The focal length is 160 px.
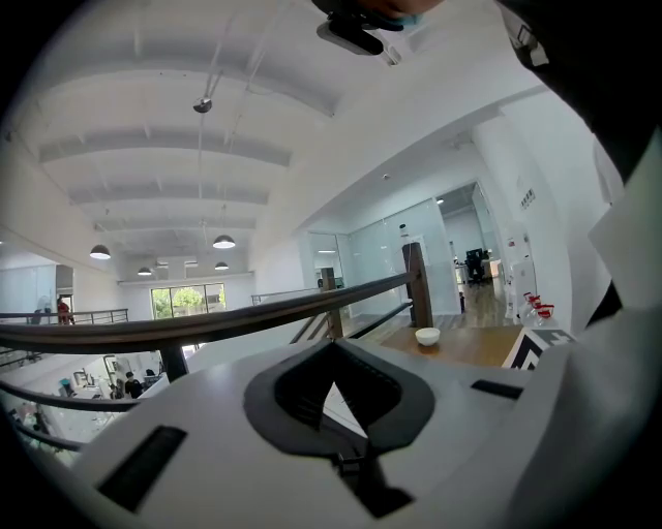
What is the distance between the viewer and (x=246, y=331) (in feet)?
1.335

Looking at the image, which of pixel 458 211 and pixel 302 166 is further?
pixel 458 211

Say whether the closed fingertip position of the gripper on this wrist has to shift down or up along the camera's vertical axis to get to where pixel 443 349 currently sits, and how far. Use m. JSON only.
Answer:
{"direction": "down", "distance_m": 0.270}

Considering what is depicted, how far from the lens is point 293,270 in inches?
137.14

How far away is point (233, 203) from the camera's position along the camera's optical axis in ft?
11.586

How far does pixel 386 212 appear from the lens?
3.475m

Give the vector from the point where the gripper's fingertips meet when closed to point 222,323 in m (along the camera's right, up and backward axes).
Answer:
(-0.308, -0.114, -0.253)

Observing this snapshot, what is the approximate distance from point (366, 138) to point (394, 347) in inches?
80.39

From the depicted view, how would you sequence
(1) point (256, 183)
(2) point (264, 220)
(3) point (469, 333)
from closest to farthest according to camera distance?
(3) point (469, 333)
(1) point (256, 183)
(2) point (264, 220)

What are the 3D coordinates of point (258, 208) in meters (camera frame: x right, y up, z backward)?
(-2.129, 1.593, -4.121)

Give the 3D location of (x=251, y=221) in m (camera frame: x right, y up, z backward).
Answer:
(-2.606, 1.360, -4.672)

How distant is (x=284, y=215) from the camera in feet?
10.433

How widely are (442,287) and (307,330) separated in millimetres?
2670

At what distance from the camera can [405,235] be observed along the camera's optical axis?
1.287 m

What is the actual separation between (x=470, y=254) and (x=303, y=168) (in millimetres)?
5544

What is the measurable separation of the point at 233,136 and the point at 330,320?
341.5 cm

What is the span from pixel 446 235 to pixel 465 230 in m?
2.820

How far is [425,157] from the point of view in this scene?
2.567m

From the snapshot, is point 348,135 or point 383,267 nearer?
point 348,135

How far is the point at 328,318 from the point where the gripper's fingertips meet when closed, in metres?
2.393

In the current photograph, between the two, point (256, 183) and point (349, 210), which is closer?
point (256, 183)

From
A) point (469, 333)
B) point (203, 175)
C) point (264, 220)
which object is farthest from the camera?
point (264, 220)

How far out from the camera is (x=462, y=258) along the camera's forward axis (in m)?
4.415

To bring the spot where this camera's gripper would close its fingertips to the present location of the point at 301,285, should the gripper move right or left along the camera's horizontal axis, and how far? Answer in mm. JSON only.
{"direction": "left", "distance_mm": 658}

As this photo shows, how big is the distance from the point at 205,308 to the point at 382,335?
6385mm

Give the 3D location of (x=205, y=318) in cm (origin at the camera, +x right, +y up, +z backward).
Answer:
(-34.0, -15.0, -33.9)

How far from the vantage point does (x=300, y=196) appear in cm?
267.1
